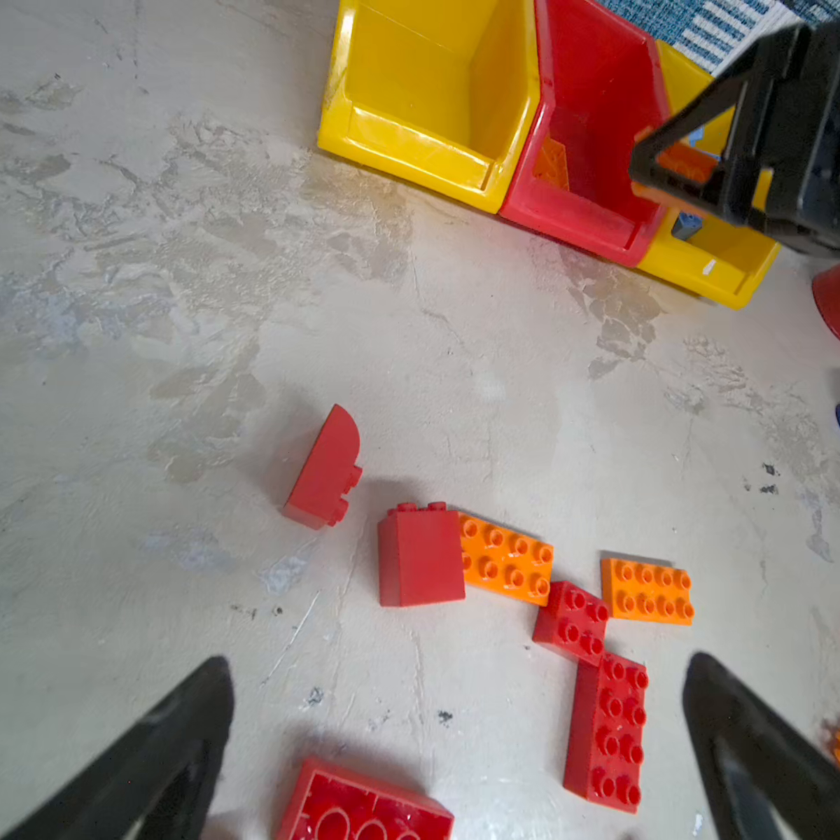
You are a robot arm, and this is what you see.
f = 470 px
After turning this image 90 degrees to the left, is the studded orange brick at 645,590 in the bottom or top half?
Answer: top
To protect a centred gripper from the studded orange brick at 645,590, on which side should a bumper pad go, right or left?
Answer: right
